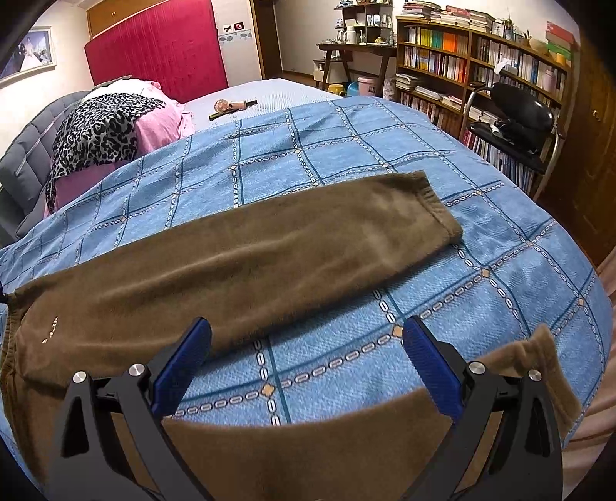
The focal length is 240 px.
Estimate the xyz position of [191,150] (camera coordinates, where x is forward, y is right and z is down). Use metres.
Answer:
(0.459, -0.259, -0.232)

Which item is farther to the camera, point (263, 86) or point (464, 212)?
point (263, 86)

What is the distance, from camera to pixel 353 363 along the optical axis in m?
0.187

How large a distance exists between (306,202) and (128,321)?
0.917 feet

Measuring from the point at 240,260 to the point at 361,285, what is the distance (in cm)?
13.6

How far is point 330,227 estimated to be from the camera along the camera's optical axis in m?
0.284

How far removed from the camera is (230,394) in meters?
0.180

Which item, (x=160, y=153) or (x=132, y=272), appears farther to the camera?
(x=160, y=153)

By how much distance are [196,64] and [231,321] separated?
130.62 inches

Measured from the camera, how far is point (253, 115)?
1113 mm

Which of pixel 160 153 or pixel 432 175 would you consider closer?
pixel 432 175

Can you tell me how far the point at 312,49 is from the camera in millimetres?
2989

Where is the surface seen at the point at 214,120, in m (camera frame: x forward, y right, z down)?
(1.162, -0.535, -0.776)

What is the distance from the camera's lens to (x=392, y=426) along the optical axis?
0.420ft

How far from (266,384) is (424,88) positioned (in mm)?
2398

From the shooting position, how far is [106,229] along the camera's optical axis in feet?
1.163

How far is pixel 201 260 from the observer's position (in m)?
0.269

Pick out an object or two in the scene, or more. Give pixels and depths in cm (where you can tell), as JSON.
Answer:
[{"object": "bookshelf", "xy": [481, 66]}, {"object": "black chair", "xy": [516, 116]}, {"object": "blue checked bedspread", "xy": [347, 154], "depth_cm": 40.6}]
